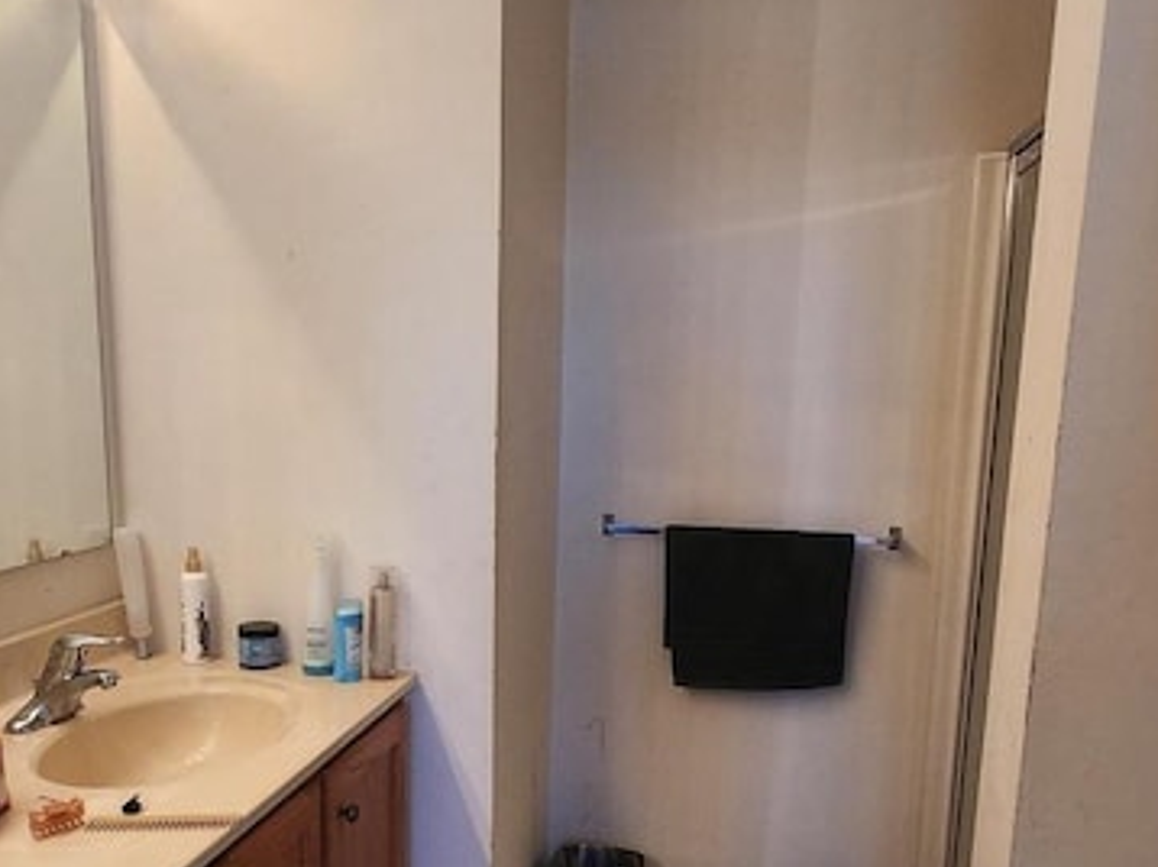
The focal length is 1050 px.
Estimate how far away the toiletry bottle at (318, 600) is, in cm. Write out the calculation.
Endpoints: (327, 539), (315, 677)
Actual span ~ 24.5 cm
Span in the image = sqrt((327 - 315)**2 + (677 - 539)**2) = 139 px
Depth = focal length * actual span / span in the image = 1050 * 24.5 / 139 = 185.1 cm
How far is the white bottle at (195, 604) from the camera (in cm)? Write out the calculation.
Endpoints: (195, 546), (199, 664)
Actual span ~ 21.1 cm
Span in the image = sqrt((199 - 195)**2 + (664 - 546)**2) = 118 px
Depth = focal length * actual span / span in the image = 1050 * 21.1 / 118 = 187.8 cm
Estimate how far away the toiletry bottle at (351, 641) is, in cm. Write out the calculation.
Endpoints: (350, 599), (349, 683)
Actual span ~ 14.7 cm
Span in the image = sqrt((350 - 349)**2 + (683 - 599)**2) = 84 px
Depth = focal length * actual span / span in the image = 1050 * 14.7 / 84 = 183.8 cm
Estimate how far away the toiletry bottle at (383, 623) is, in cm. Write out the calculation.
Endpoints: (383, 566), (383, 680)
Actual span ~ 20.1 cm
Span in the image = 680 - 566 = 114 px
Depth = focal length * actual span / span in the image = 1050 * 20.1 / 114 = 185.1 cm
